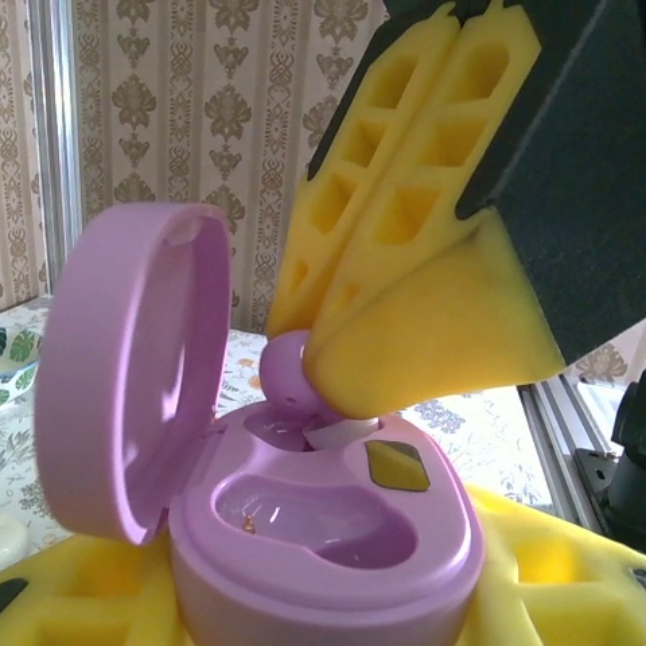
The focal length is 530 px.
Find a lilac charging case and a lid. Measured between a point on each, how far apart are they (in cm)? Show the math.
Lilac charging case: at (300, 551), depth ≈ 5.5 cm
Lid: at (108, 362), depth ≈ 4.5 cm
Gap in the image plane ≈ 2.6 cm
Depth gap = 5.5 − 4.5 = 1.0 cm
Straight-line distance = √(gap in the image plane² + depth gap²) = √(2.6² + 1.0²) = 2.8 cm
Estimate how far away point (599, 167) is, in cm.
7.1
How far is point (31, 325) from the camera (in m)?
0.698
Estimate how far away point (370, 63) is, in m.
0.103
